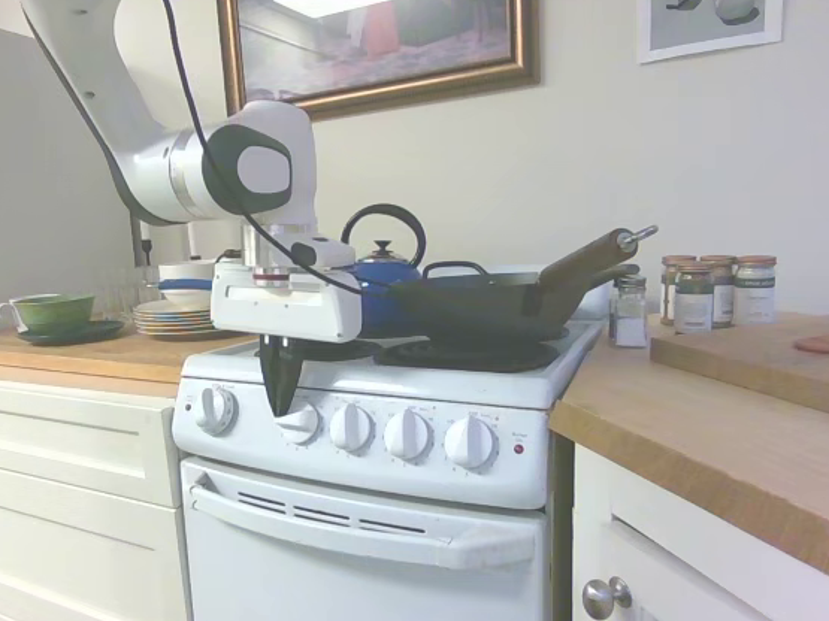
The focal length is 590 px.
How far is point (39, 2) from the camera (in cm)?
46.8
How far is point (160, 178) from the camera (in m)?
0.57
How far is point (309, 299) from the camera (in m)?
0.64
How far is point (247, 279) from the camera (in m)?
0.68
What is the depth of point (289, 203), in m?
0.63
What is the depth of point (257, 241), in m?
0.64
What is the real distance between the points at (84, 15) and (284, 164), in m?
0.21
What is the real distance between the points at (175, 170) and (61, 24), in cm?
14.4
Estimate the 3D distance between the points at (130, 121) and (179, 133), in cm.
5.9
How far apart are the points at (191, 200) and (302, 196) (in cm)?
12.5
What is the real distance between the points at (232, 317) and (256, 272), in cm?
7.5
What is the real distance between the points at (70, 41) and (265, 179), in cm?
19.8
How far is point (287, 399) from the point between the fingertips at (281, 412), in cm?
2.2
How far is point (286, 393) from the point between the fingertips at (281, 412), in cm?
3.1
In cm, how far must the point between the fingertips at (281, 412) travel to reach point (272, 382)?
3.9
